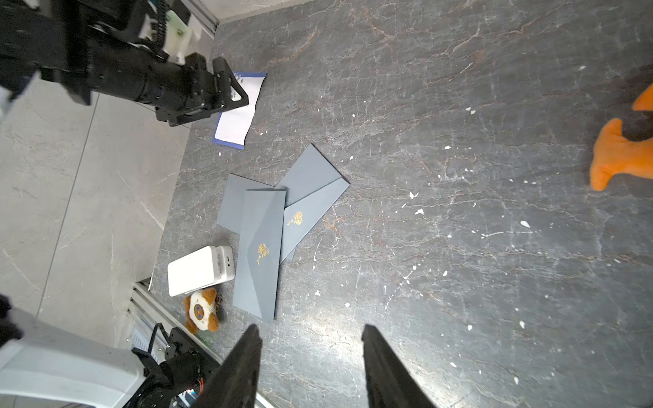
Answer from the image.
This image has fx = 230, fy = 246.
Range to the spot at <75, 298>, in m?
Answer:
Roughly 0.538 metres.
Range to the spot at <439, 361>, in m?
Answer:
Roughly 0.287 metres.
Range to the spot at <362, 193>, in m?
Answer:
Roughly 0.364 metres.
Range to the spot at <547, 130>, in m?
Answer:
Roughly 0.268 metres.
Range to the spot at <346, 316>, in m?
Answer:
Roughly 0.349 metres.
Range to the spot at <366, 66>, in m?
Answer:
Roughly 0.390 metres.
